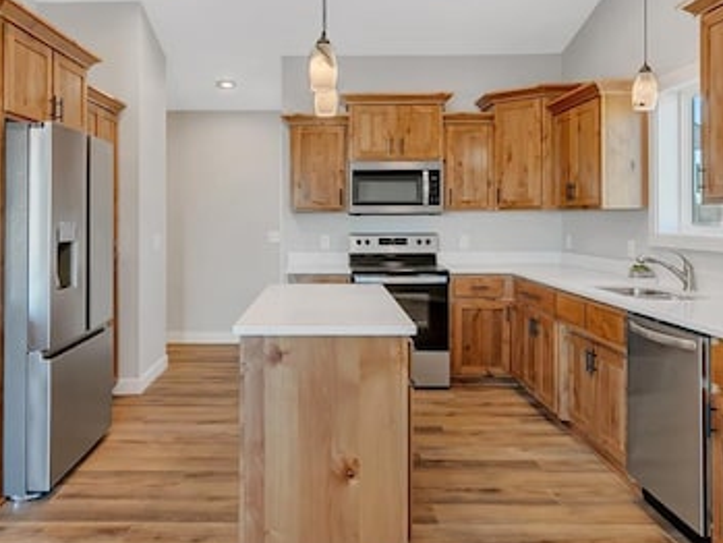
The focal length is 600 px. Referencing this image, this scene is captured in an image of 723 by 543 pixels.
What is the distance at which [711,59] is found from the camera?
2.71m

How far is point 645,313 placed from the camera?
2.81 metres

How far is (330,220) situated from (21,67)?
115 inches

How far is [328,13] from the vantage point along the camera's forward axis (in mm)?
4627

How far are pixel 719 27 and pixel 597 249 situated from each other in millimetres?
2309

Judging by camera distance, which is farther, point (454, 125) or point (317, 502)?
point (454, 125)

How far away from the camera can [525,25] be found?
16.0ft

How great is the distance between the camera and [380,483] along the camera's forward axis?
88.9 inches

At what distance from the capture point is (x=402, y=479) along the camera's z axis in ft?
7.44

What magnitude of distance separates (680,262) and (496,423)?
1503 millimetres

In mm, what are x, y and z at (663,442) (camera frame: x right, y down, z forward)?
(1284, 714, 2713)

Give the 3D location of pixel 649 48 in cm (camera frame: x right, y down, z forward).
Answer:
(191, -150, 397)

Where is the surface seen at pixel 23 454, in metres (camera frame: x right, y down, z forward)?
(-1.60, 0.85, 2.83)

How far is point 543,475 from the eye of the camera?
10.7 ft

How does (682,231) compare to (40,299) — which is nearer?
(40,299)

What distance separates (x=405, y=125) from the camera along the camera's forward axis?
4897 mm

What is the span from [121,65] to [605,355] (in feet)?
12.6

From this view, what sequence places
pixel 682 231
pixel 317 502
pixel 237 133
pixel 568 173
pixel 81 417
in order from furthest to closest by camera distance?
pixel 237 133 > pixel 568 173 > pixel 682 231 > pixel 81 417 > pixel 317 502

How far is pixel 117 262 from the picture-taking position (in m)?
4.48

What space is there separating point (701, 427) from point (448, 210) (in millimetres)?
2958

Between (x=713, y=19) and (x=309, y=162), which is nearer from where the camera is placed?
(x=713, y=19)

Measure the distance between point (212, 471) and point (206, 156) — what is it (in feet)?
12.5

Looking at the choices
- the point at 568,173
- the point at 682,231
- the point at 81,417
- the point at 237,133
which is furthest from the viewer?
the point at 237,133
